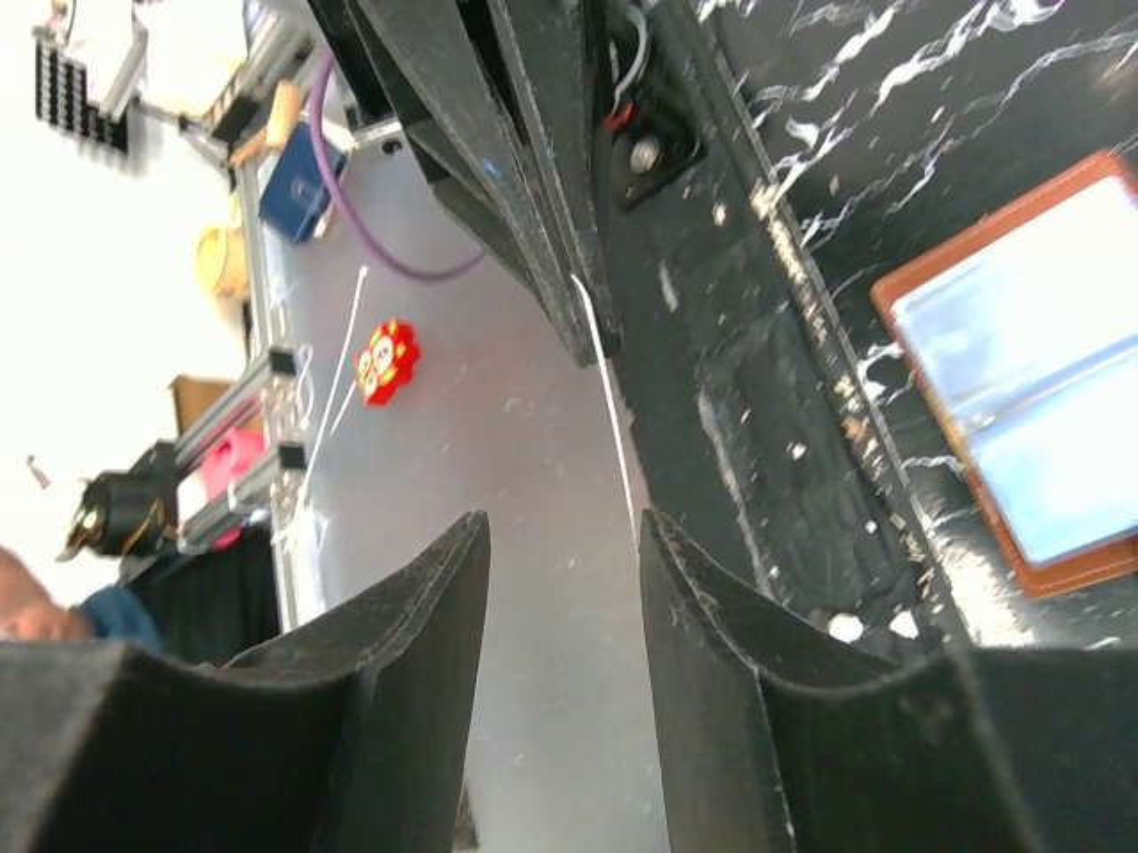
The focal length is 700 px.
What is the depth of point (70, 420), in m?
2.07
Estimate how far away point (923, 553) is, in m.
0.32
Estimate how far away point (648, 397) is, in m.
0.43
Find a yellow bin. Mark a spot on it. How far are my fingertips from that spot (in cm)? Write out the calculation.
Where the fingertips would meet: pixel (562, 526), depth ≈ 14.9 cm
Yellow bin: pixel (223, 274), depth ≈ 238.2 cm
Forward = object depth − fingertip depth = 238.2 − 14.9 = 223.3 cm
Right of the fingertips ≈ -119.1 cm
Down from the fingertips ≈ -56.7 cm
Total distance = √(forward² + right² + down²) = √(223.3² + (-119.1)² + (-56.7)²) = 259.4 cm
